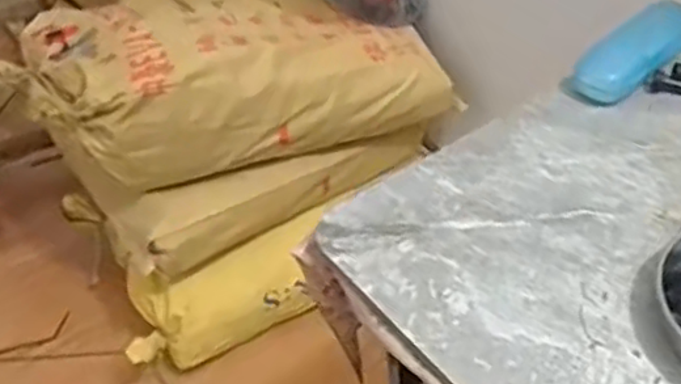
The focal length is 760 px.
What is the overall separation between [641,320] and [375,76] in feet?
2.88

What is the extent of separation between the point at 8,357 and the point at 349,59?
854 mm

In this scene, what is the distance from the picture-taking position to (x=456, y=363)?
0.45 m

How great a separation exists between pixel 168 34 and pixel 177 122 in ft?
0.46

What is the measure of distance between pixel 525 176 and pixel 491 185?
2.8 cm

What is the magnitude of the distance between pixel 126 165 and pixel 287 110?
0.871 ft

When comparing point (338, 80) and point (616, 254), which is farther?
point (338, 80)

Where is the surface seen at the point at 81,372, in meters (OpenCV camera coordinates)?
(-0.466, 0.327, 1.470)

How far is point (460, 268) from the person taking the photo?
0.51m

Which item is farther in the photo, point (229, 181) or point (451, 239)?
point (229, 181)

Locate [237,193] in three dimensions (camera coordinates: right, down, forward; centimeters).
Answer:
(-16.8, 0.1, 129.3)

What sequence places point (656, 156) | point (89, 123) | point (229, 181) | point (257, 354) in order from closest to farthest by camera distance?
1. point (656, 156)
2. point (89, 123)
3. point (229, 181)
4. point (257, 354)

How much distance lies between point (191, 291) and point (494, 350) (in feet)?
3.06

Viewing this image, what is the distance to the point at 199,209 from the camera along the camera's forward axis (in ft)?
4.22

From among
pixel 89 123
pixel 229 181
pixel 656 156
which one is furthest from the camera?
pixel 229 181

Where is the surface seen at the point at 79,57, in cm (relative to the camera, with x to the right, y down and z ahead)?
(-37.9, -19.8, 115.4)

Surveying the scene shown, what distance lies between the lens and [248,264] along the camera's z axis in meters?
1.34

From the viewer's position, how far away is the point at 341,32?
1.36 meters

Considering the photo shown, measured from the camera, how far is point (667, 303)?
44.8cm

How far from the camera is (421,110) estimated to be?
4.432ft

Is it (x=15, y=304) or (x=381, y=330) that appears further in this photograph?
(x=15, y=304)

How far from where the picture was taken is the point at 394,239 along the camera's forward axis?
0.53 metres

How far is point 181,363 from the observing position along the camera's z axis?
136.5 centimetres
